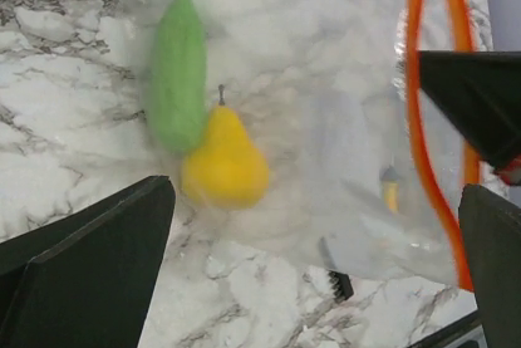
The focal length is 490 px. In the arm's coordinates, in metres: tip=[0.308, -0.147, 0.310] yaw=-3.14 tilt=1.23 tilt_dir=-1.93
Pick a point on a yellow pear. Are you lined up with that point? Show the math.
Yellow pear: pixel (225, 166)
Spot straight below the gripper: (39, 219)
Error right in the image ~ 0.116 m
Error up in the image ~ 0.044 m
Image right, in the arm's axes = (cos(yaw), sin(yaw)) = (cos(-3.14), sin(-3.14)) = (-1.000, -0.002)
Image up, in the arm's axes = (-sin(yaw), cos(yaw)) = (0.002, -1.000)
Move = error right * image right + error up * image up = 0.116 * (-1.000, -0.002) + 0.044 * (0.002, -1.000) = (-0.116, -0.044) m
New position = tip + move = (0.308, -0.147) + (-0.116, -0.044) = (0.192, -0.191) m
Distance to move = sqrt((-0.116)**2 + (-0.044)**2) = 0.124 m
Lined up (within 0.02 m)? 0.124 >= 0.02, so no
